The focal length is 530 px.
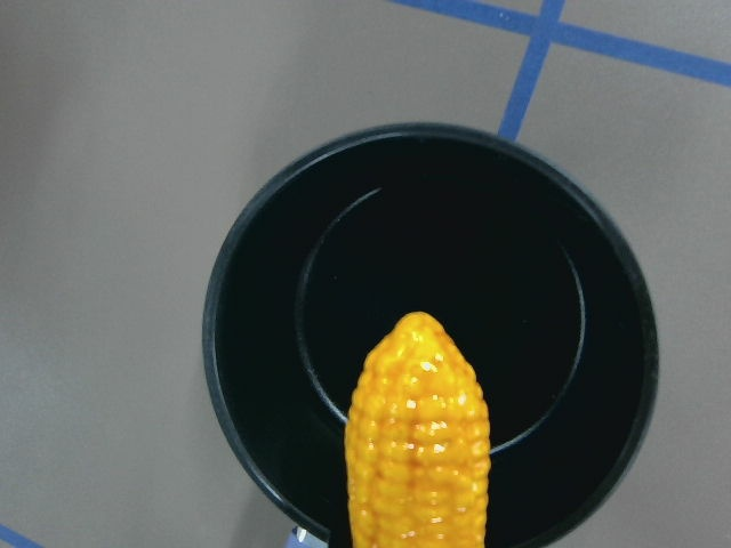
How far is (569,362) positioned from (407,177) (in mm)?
123

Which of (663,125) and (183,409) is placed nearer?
(663,125)

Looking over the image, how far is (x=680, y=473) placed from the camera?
0.259 meters

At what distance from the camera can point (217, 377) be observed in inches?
8.61

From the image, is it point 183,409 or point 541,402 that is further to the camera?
point 183,409

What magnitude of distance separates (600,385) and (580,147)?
11.4 centimetres

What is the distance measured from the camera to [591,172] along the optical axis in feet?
0.849

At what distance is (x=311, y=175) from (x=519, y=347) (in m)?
0.138

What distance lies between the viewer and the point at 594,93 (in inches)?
10.08

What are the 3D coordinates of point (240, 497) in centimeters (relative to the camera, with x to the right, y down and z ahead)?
(-7.5, 13.6, 31.7)

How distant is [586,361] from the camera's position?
255mm

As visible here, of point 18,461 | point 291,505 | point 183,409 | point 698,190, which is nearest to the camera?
point 291,505

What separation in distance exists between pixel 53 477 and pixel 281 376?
0.653 feet

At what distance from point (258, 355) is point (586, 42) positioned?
22.0 centimetres

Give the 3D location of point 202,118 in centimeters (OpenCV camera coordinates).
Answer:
(-9.4, -8.9, 30.4)

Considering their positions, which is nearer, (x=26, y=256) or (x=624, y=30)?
(x=624, y=30)

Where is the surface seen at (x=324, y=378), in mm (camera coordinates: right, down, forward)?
(-23, 59, 291)

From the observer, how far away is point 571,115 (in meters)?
0.259

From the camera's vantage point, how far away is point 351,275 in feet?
0.932

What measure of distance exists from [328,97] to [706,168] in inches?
7.49

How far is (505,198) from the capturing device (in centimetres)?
25.6

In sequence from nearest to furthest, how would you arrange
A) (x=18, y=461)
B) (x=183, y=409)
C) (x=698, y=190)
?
(x=698, y=190) → (x=183, y=409) → (x=18, y=461)

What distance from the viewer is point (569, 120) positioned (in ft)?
0.851
